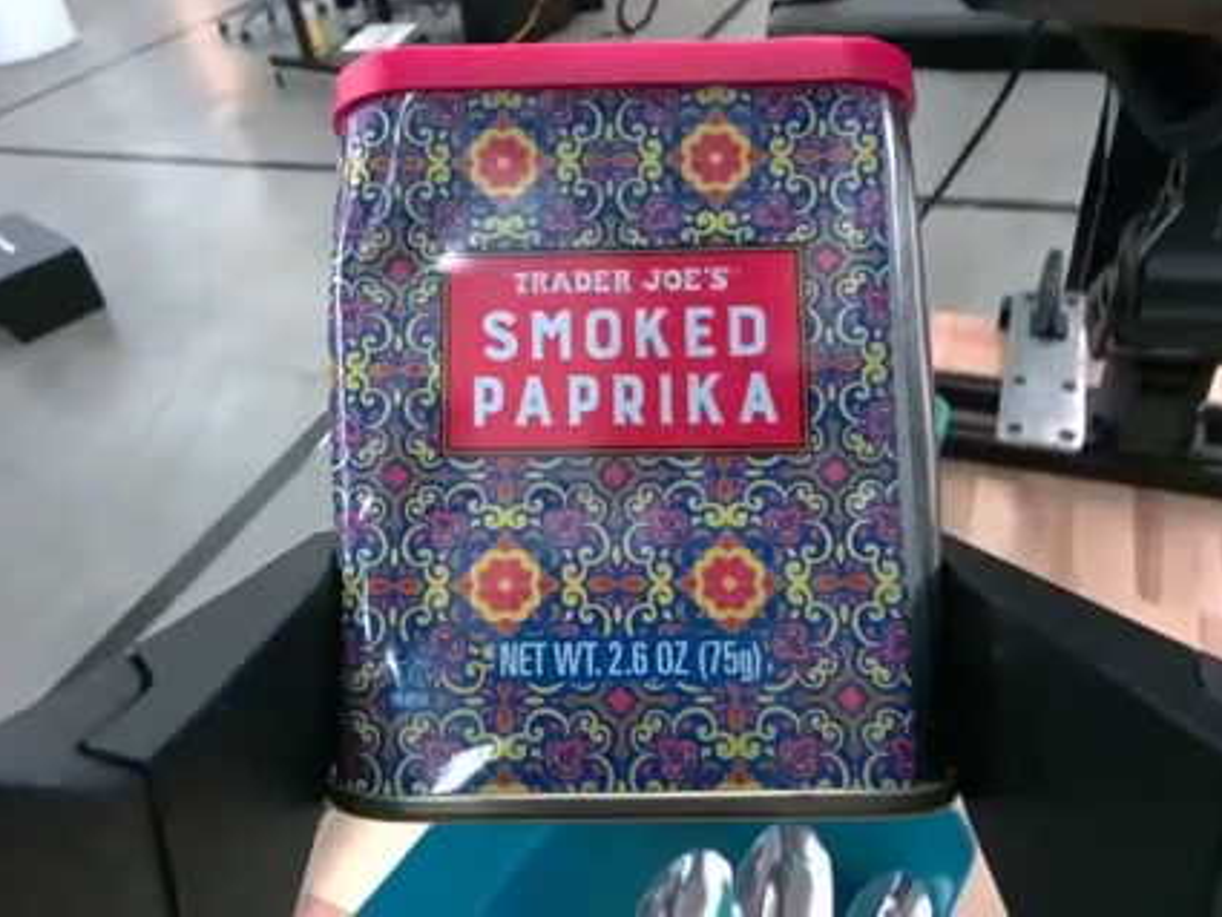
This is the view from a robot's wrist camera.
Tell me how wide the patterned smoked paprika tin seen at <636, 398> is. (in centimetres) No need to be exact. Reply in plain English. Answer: The width of the patterned smoked paprika tin seen at <636, 398> is 6 cm.
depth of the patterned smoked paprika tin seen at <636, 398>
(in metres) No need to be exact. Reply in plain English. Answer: In this image, the depth of the patterned smoked paprika tin seen at <636, 398> is roughly 0.09 m.
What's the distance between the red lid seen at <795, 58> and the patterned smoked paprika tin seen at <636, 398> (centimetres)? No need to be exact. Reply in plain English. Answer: The distance from the red lid seen at <795, 58> to the patterned smoked paprika tin seen at <636, 398> is 4 cm.
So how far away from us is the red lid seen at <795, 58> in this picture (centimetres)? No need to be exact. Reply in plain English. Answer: In camera coordinates, the red lid seen at <795, 58> has a depth of 9 cm.
